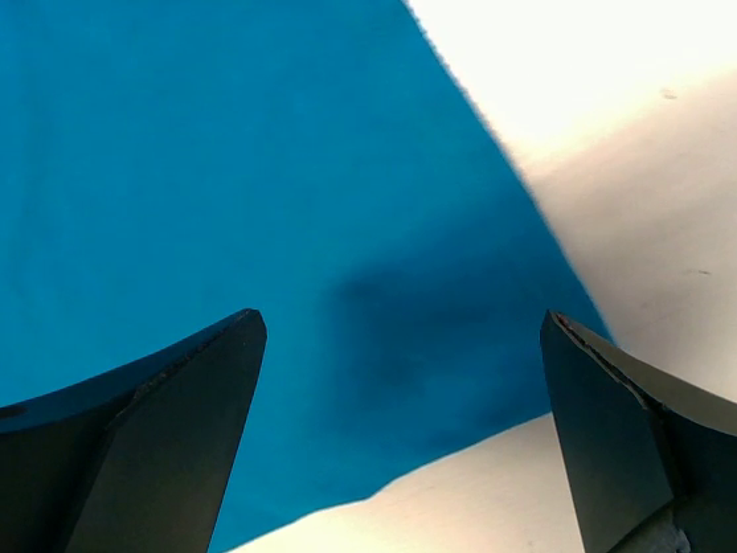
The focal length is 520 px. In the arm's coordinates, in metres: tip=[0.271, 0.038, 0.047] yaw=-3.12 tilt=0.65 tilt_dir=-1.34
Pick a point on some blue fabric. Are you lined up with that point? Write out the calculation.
Blue fabric: at (236, 130)
Going straight down, the gripper lands at: (422, 287)
Gap right in the image ≈ -0.066 m
Gap up in the image ≈ 0.054 m
Image right, in the arm's axes = (cos(yaw), sin(yaw)) = (cos(-3.12), sin(-3.12)) = (-1.000, -0.022)
Image up, in the arm's axes = (-sin(yaw), cos(yaw)) = (0.022, -1.000)
Move = gap right · image right + gap up · image up = -0.066 · (-1.000, -0.022) + 0.054 · (0.022, -1.000) = (0.067, -0.053) m
Goal = tip + move = (0.271, 0.038) + (0.067, -0.053) = (0.338, -0.015) m
Length of the move = √(0.067² + (-0.053)²) = 0.085 m
Lined up (within 0.02 m)? 0.085 ≥ 0.02, so no
